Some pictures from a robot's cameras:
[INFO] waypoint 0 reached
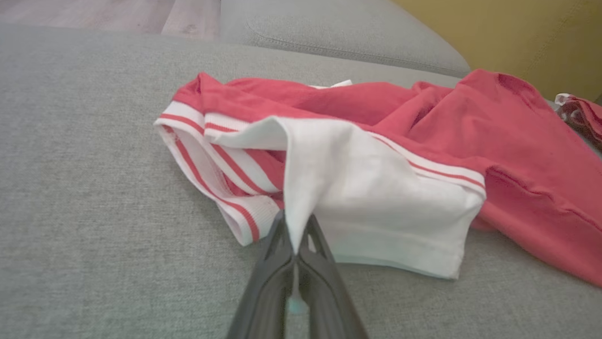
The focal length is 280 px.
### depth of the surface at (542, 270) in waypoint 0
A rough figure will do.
Close to 17 centimetres.

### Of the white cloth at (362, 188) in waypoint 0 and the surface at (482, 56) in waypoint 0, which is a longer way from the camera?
The surface at (482, 56) in waypoint 0, it's more distant.

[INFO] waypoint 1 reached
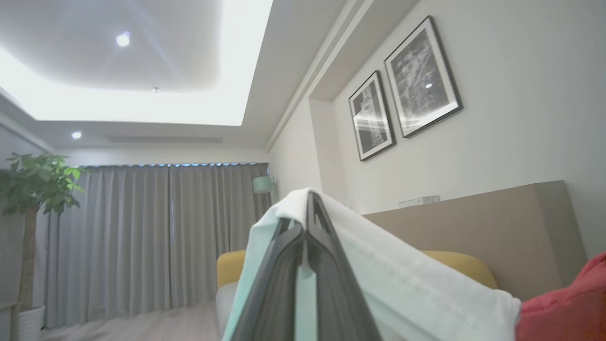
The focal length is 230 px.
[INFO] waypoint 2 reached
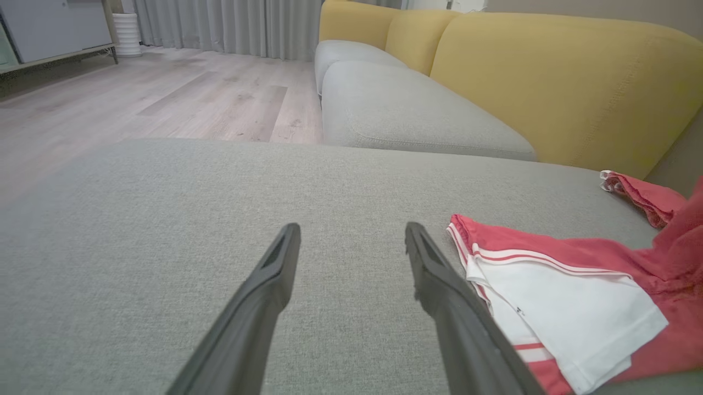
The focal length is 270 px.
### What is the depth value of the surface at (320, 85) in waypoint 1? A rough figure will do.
It's about 222 centimetres away.

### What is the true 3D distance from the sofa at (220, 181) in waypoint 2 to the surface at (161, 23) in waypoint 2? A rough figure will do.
Around 394 centimetres, point to point.

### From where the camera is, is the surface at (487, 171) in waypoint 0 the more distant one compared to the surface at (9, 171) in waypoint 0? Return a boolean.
true

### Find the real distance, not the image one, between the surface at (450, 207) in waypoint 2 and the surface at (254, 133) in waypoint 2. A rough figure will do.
I get 128 centimetres.

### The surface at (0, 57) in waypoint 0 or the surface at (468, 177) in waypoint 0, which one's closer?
The nearer one is the surface at (468, 177) in waypoint 0.

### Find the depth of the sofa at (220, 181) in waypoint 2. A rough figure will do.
It's about 33 centimetres away.

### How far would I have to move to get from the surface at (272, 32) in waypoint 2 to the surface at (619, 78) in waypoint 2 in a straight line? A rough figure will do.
They're about 350 centimetres apart.

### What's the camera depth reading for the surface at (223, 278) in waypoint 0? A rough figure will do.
Depth: 12 centimetres.

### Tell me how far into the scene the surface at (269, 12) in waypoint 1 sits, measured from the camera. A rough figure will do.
That's 167 centimetres.

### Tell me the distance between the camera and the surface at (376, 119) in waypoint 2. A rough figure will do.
69 centimetres, roughly.

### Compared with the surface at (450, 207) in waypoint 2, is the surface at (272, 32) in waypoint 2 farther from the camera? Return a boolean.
true

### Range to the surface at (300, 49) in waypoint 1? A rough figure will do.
Its depth is about 203 centimetres.

